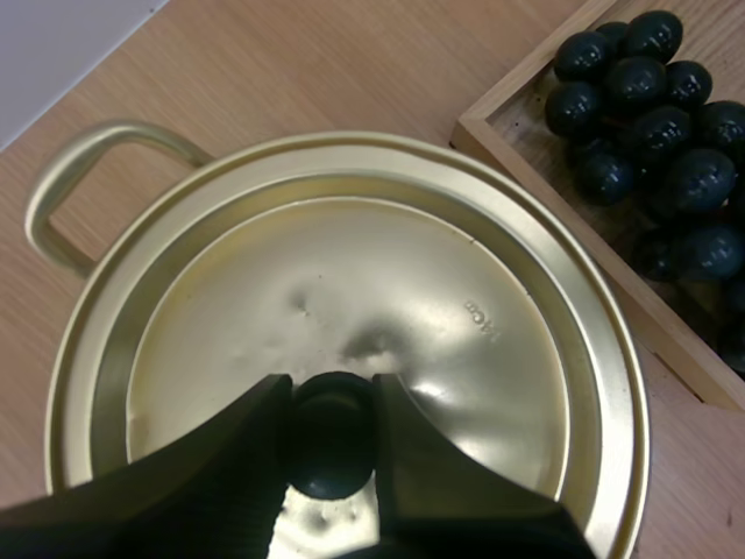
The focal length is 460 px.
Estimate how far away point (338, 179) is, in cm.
13.7
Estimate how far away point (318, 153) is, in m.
0.135
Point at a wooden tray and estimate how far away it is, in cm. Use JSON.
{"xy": [503, 133], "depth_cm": 19.8}
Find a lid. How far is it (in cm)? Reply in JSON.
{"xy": [366, 255], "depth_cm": 13.9}
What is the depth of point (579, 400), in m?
0.130
